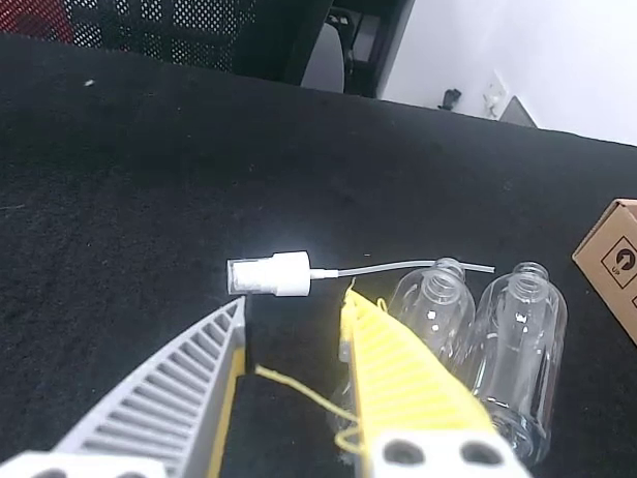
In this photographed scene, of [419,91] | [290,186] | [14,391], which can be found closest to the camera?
[14,391]

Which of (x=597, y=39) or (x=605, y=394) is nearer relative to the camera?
(x=605, y=394)

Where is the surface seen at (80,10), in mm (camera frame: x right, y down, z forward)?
(-271, -259, 523)

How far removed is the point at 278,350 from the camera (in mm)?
232

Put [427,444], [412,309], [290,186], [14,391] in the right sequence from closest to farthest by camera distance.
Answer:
[427,444] < [14,391] < [412,309] < [290,186]

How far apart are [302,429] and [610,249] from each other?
0.237m

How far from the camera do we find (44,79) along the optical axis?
0.346 meters

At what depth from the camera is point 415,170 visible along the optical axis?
37.3 cm

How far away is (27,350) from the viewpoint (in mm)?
203

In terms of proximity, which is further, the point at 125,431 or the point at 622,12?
the point at 622,12

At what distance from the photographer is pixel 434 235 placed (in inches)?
12.65

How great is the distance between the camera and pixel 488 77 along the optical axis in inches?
75.55

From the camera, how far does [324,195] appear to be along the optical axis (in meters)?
0.325

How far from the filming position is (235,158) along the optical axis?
1.077 ft

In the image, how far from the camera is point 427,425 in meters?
0.089

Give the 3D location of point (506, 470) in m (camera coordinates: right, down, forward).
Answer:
(0.029, 0.036, 0.075)

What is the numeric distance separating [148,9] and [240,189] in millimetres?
323

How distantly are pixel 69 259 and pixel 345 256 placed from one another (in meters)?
0.153

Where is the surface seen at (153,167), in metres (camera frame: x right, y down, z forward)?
(-0.107, -0.047, 0.303)

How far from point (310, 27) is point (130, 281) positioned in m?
0.322

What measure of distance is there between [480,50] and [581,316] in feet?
6.307

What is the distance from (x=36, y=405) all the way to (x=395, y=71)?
2.188 metres

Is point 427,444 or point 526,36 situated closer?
point 427,444
